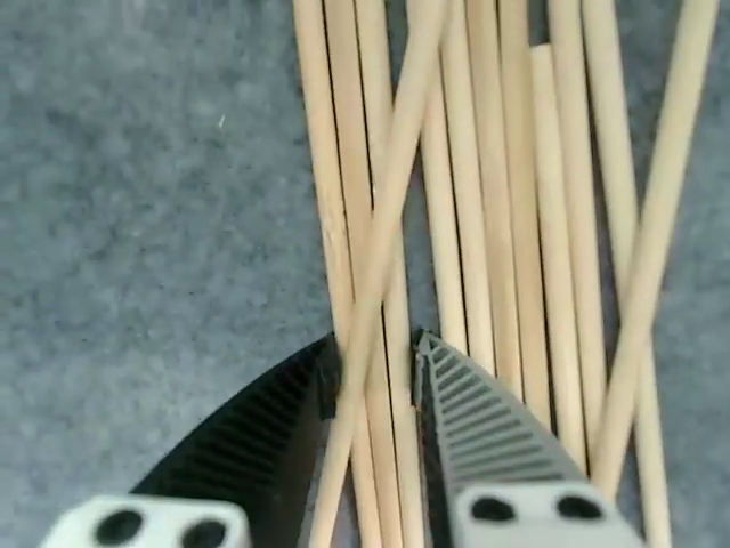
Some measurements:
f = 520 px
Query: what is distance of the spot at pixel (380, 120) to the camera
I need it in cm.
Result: 12 cm from the camera.
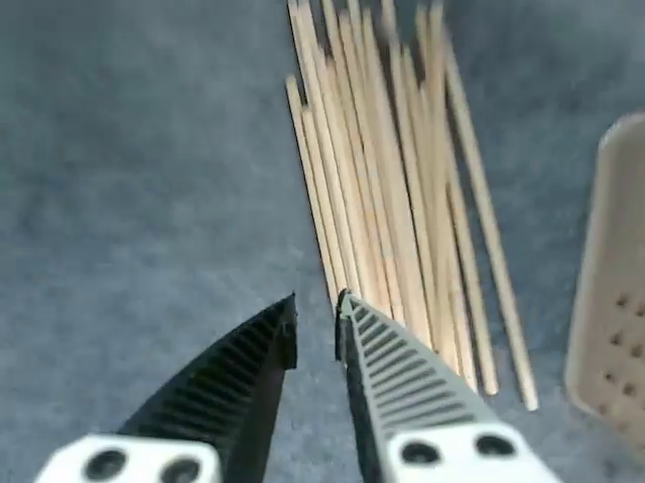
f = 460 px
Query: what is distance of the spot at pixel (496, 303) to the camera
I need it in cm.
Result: 23 cm from the camera.
